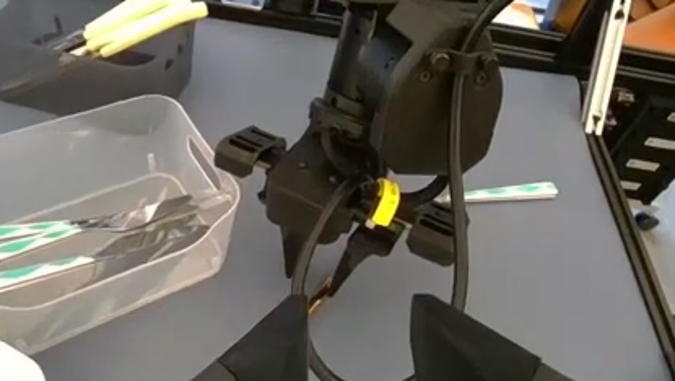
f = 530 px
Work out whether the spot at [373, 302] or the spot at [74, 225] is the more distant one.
The spot at [373, 302]
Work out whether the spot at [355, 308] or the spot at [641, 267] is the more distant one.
The spot at [641, 267]
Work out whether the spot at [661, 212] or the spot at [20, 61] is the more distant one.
The spot at [661, 212]
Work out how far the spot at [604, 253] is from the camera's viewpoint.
50.0 cm
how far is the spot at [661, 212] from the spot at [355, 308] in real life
167.6 cm
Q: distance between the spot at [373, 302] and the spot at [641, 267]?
26.2 cm
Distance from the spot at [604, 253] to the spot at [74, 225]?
45.7 cm
